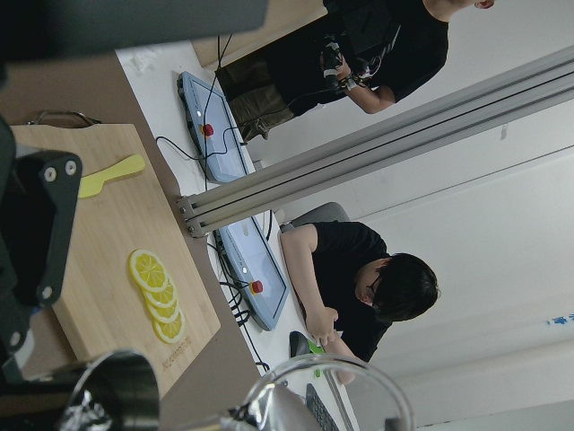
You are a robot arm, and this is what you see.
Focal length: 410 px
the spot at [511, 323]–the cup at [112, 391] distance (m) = 2.77
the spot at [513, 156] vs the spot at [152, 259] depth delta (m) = 1.77
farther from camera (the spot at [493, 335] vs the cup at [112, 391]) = spot at [493, 335]
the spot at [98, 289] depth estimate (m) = 0.44
